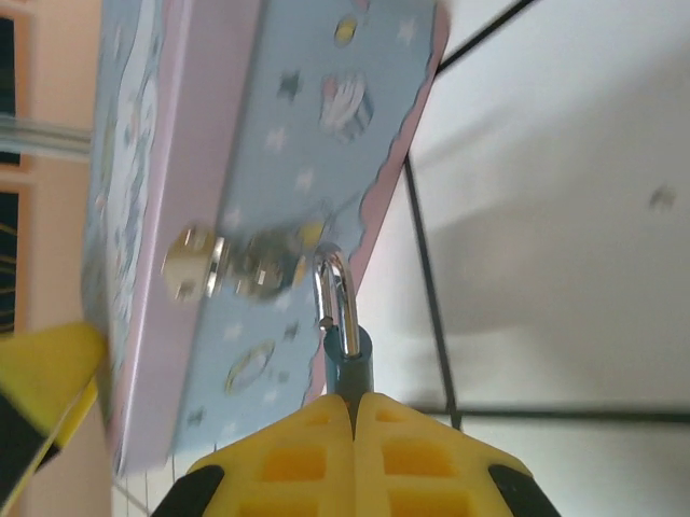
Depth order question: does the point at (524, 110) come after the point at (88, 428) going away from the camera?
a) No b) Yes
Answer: a
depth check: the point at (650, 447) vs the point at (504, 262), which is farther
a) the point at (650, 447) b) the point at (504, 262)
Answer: b
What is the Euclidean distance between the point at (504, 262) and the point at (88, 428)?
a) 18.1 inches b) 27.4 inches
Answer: b
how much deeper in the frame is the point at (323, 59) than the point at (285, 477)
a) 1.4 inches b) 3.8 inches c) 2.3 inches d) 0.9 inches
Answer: a
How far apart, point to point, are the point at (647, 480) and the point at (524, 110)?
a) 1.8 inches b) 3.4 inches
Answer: b
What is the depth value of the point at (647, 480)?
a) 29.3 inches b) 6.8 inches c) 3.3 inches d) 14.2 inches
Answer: c
